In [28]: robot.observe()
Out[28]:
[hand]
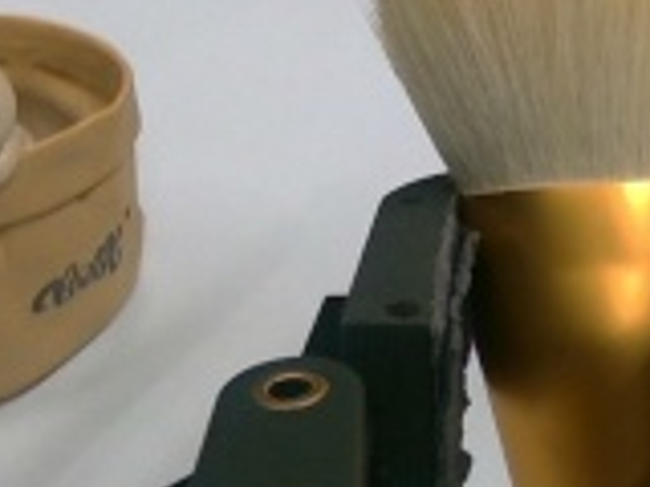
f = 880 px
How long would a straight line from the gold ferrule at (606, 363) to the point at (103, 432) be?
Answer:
20.5 cm
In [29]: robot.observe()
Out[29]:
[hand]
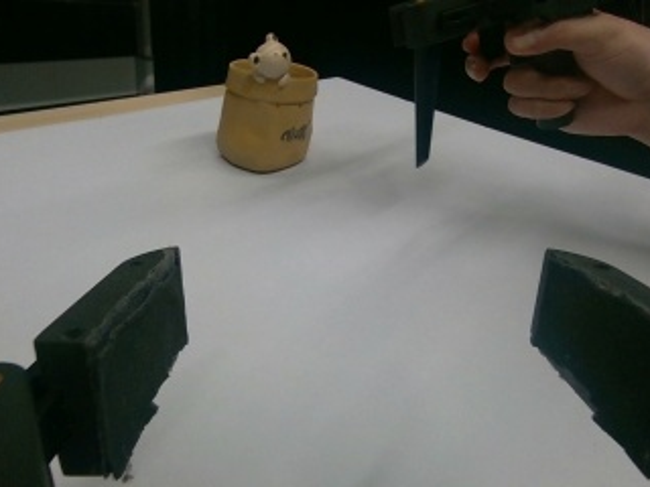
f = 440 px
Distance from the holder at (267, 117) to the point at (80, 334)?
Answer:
30.8 cm
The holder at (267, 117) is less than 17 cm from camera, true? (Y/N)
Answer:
N
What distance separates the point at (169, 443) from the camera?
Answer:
16.8 cm
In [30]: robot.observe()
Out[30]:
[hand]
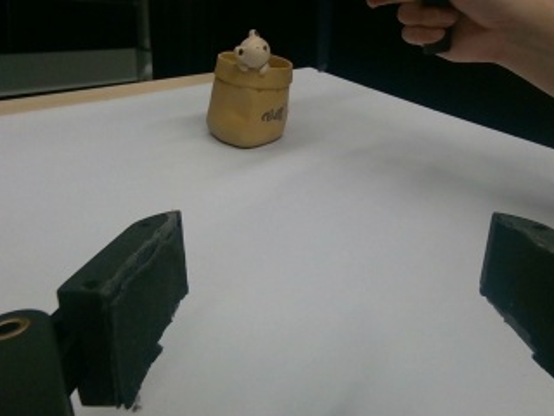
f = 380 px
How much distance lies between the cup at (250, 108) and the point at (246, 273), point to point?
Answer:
18.0 cm
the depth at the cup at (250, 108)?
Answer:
35.4 cm
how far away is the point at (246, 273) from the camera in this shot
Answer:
23.4 cm
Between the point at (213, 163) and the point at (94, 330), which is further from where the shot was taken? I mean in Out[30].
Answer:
The point at (213, 163)
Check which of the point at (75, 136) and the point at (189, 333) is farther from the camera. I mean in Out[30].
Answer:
The point at (75, 136)
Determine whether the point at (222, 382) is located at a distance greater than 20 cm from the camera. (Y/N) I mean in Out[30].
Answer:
N
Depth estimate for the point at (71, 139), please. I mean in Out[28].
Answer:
23.5 cm
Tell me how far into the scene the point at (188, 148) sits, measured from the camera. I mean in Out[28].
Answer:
36.3 cm
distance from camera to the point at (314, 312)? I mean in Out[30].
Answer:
21.4 cm
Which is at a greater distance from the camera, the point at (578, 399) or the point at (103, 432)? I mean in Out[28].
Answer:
The point at (103, 432)
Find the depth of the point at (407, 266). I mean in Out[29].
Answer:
29.5 cm
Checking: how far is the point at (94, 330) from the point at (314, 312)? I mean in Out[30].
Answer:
16.2 cm
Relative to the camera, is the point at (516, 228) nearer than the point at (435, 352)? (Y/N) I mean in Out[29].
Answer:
N
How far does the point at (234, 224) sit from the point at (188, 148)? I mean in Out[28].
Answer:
4.9 cm
